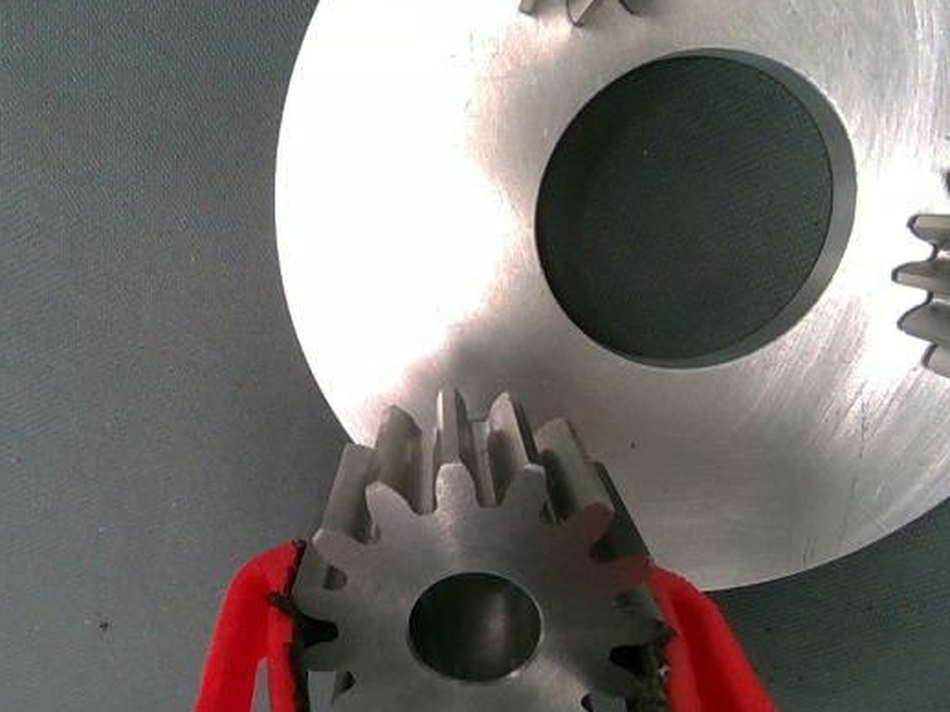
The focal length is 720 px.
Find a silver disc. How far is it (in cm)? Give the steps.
Pixel: (767, 461)
Edge pixels: (283, 269), (894, 269)
Size in pixels = 894 − 283 = 611 px
Actual size ≈ 9.9 cm
Depth = focal length × actual size / size in pixels = 720 × 9.9 / 611 = 11.7 cm
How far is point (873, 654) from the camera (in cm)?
14.2
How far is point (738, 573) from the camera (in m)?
0.13
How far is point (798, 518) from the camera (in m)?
0.13
